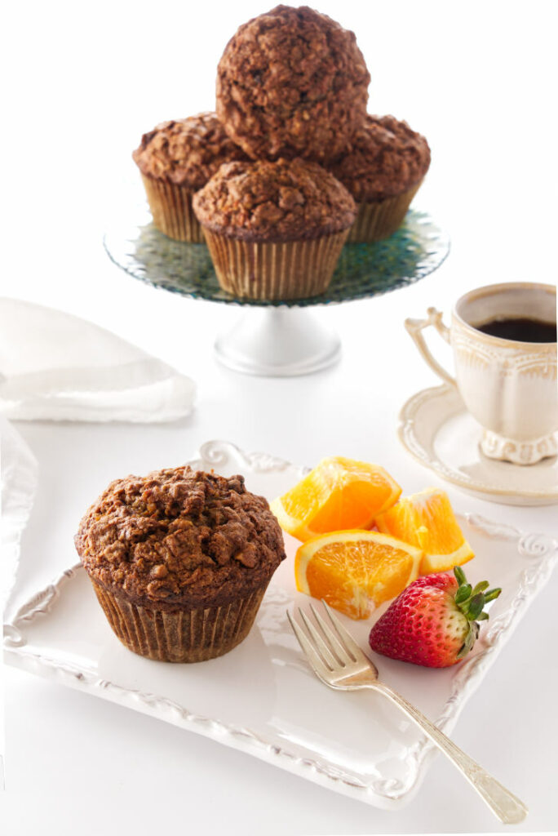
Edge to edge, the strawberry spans 34 mm.
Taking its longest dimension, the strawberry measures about 54 mm.
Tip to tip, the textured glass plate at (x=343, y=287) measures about 179 mm.
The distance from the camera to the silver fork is 584 mm.
